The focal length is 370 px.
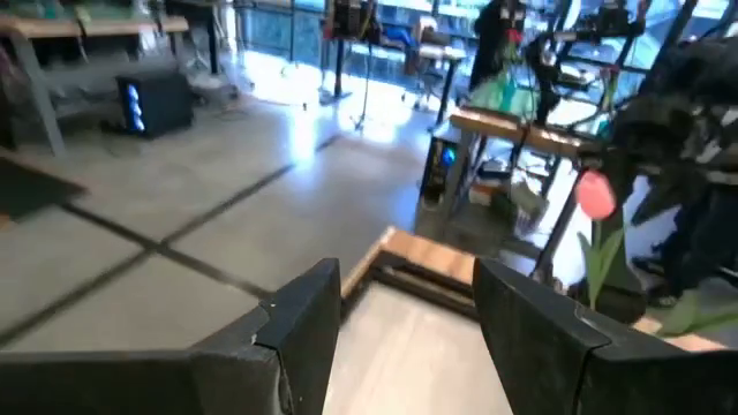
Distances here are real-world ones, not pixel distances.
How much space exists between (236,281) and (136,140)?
1.899m

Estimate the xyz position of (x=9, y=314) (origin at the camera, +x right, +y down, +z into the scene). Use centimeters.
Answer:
(-145.1, 41.2, 147.9)

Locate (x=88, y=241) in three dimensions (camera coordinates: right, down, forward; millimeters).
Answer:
(-1459, 156, 1893)

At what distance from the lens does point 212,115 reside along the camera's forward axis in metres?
3.587

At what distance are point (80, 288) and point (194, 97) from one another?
2.665 m

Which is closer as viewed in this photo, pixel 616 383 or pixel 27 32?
pixel 616 383

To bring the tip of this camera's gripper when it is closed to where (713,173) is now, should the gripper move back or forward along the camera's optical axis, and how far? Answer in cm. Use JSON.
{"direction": "forward", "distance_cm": 27.9}

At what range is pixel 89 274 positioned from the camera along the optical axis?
170.1 centimetres

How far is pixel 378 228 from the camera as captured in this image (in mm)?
2349

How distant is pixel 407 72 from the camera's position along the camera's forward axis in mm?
4429

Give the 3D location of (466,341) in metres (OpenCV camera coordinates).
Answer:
(0.151, 0.212, 0.603)

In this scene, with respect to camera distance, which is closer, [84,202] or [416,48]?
[84,202]

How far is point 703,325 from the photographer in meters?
0.361

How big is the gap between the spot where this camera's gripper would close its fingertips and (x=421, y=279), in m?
0.611

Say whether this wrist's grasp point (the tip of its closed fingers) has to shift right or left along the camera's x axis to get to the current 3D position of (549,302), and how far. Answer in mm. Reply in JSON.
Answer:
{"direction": "right", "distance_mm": 26}

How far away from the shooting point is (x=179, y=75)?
2986 mm

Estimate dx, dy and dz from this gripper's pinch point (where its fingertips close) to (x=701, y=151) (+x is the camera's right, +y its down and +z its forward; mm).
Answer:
(343, -83, 288)

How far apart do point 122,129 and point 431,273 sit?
3209 mm

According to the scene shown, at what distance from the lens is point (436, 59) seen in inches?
151.49

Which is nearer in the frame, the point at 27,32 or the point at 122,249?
the point at 122,249

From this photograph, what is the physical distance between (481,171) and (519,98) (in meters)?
0.586

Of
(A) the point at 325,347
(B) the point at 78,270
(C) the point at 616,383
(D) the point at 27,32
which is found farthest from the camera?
(D) the point at 27,32

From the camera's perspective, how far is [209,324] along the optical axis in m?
1.561

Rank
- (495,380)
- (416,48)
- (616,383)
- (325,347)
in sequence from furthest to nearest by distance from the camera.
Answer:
1. (416,48)
2. (495,380)
3. (325,347)
4. (616,383)

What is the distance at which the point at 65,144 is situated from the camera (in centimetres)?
271.1

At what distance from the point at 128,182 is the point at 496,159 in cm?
251.7

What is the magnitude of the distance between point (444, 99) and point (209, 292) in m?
3.231
